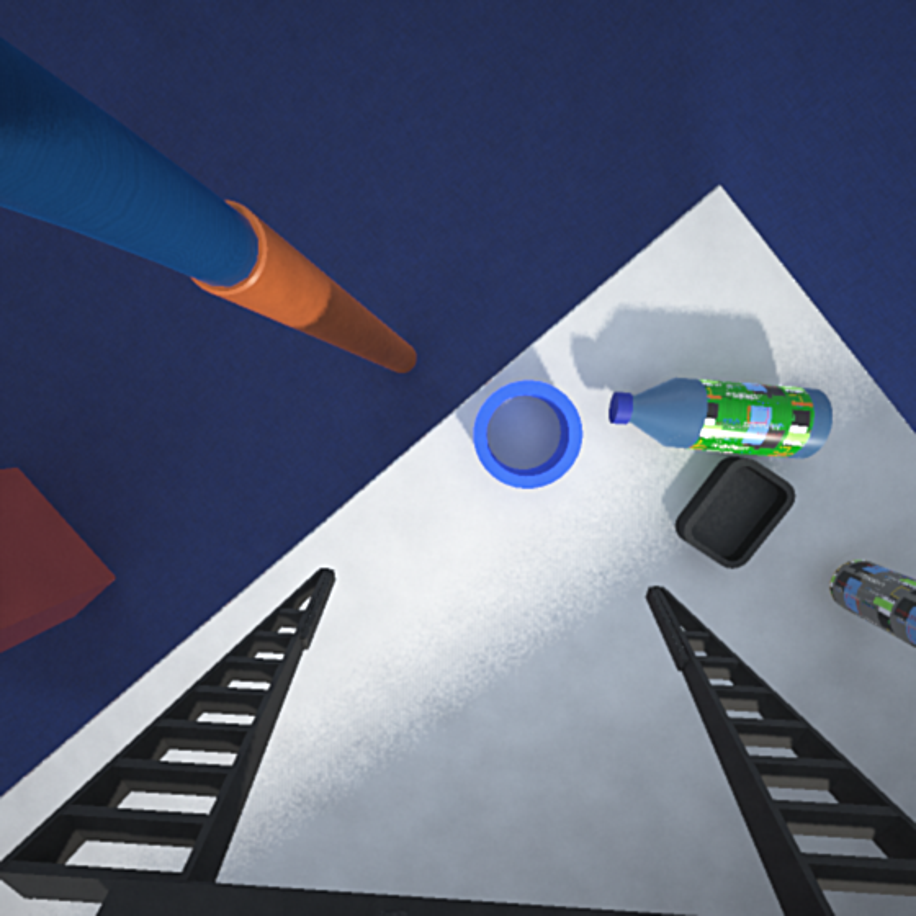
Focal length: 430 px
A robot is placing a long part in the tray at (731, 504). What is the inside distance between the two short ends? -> 8.6 centimetres.
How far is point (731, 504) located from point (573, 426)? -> 18.8 centimetres.
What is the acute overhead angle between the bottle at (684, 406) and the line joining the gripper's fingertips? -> 2 deg.
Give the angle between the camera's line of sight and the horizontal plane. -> 83 deg.
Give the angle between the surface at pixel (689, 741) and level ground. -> 0 deg.
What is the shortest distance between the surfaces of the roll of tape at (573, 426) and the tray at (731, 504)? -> 13.0 centimetres.
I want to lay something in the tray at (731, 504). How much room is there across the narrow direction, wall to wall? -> 5.7 centimetres.
